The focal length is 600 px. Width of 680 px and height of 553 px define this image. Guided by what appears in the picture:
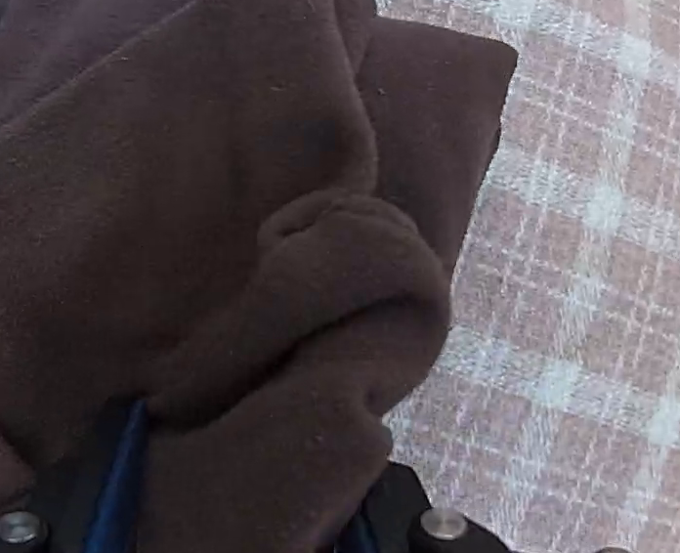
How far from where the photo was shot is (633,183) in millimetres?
152

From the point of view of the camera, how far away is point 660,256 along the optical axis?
0.150 metres

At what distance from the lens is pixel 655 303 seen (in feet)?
0.491

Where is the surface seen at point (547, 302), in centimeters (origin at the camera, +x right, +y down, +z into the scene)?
(5.4, 0.7, 14.9)

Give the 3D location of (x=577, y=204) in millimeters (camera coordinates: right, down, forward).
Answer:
(64, -18, 152)

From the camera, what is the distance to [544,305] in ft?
0.490

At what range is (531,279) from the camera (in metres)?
0.150

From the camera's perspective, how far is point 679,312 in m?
0.149

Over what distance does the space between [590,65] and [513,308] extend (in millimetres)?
73

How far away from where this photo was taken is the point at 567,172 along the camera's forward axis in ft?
0.500

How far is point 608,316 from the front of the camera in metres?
0.149

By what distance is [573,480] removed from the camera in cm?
14.5

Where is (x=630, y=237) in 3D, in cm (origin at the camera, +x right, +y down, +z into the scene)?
(8.0, -1.0, 15.1)

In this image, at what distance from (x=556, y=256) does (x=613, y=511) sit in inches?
2.80
